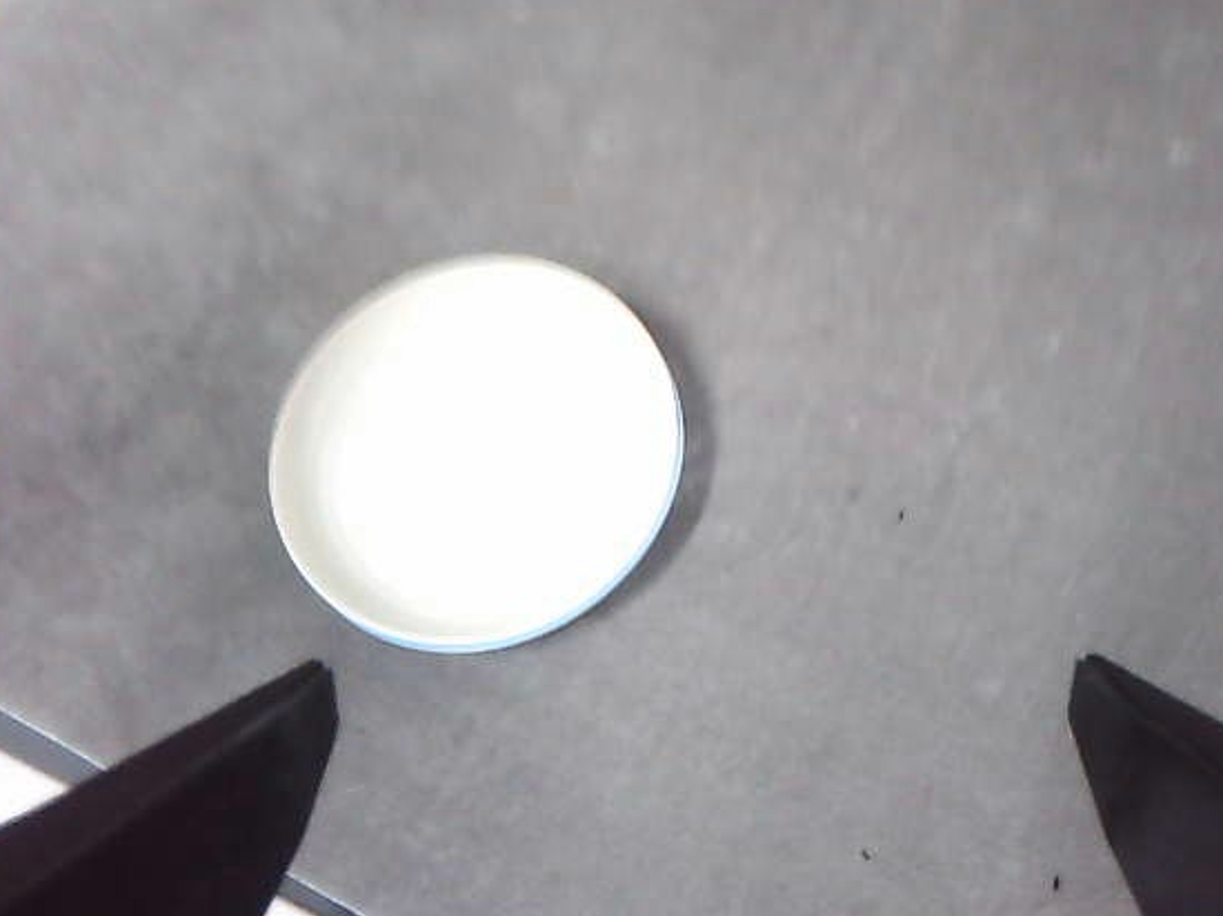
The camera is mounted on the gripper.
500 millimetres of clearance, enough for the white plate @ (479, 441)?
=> Yes
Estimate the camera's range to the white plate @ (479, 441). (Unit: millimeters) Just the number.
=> 510
